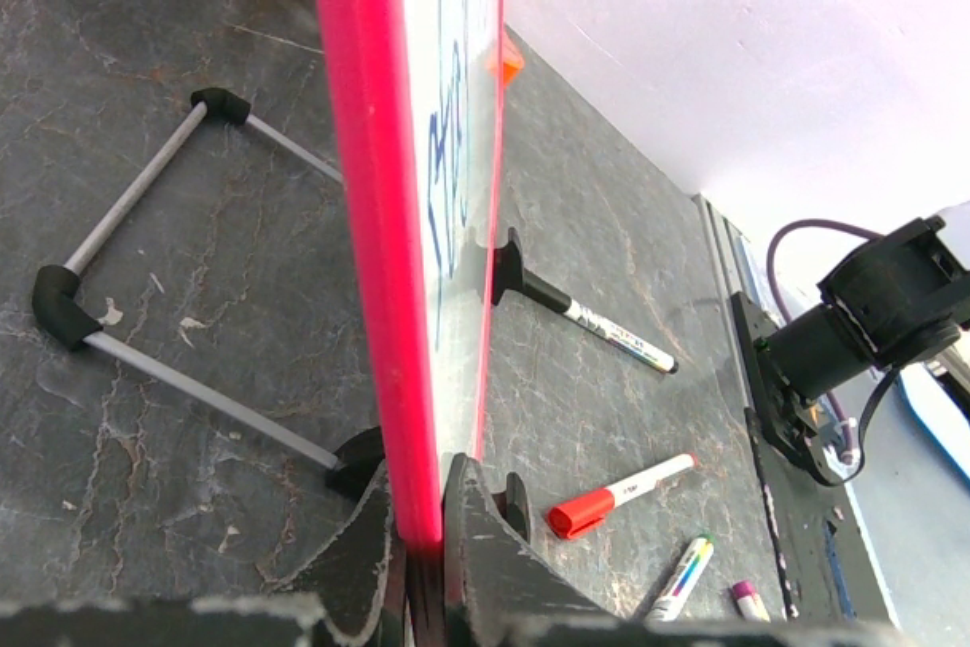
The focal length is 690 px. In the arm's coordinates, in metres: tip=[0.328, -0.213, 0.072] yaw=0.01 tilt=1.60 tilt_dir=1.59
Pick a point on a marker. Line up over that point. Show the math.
Marker: pixel (574, 517)
Going straight down, the gripper lands at: (288, 591)
Error right in the picture ≈ 0.116 m
Error up in the picture ≈ 0.060 m
Picture right, in the arm's axes = (cos(yaw), sin(yaw)) = (cos(0.01), sin(0.01)) = (1.000, 0.010)
Picture up, in the arm's axes = (-sin(yaw), cos(yaw)) = (-0.010, 1.000)
Move = error right * picture right + error up * picture up = 0.116 * (1.000, 0.010) + 0.060 * (-0.010, 1.000) = (0.115, 0.061) m
Goal = tip + move = (0.328, -0.213) + (0.115, 0.061) = (0.443, -0.152) m
Length of the move = sqrt(0.115^2 + 0.061^2) = 0.130 m
Already lined up (within 0.02 m)? 0.130 >= 0.02, so no
